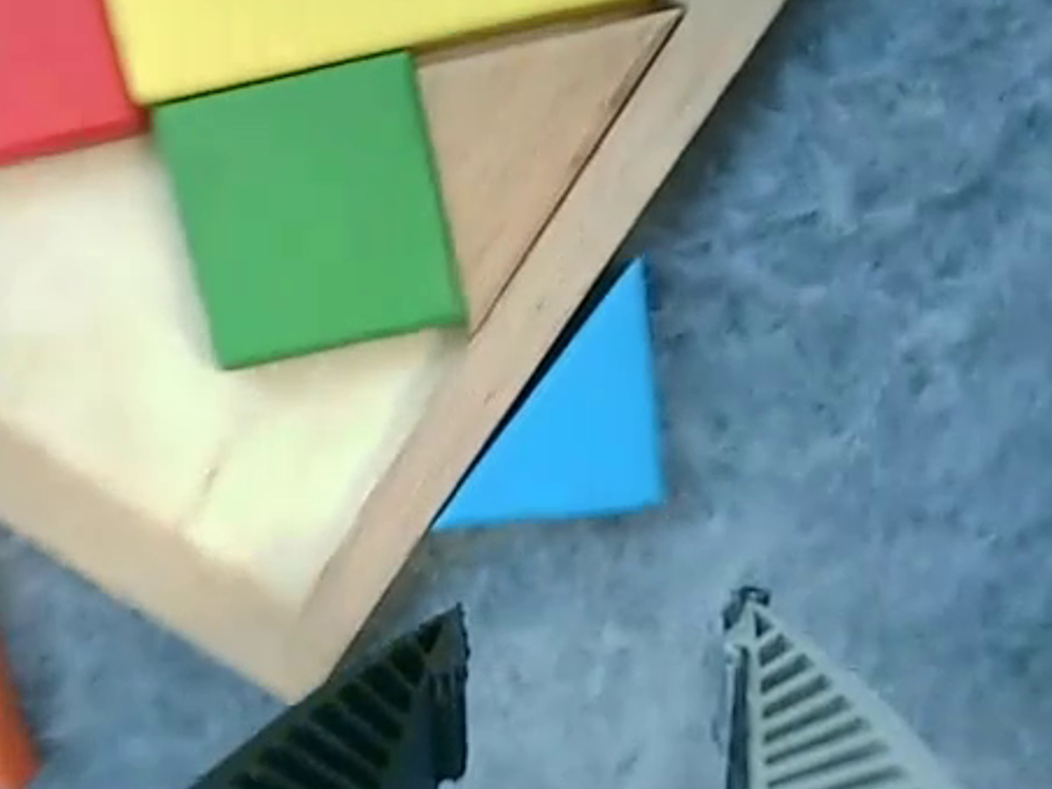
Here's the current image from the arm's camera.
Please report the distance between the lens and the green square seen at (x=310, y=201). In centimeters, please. About 15 cm.
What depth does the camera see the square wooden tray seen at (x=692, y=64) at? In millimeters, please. About 137 mm.
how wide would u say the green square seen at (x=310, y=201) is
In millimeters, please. About 37 mm.
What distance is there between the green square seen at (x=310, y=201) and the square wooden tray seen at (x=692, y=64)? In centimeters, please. About 5 cm.
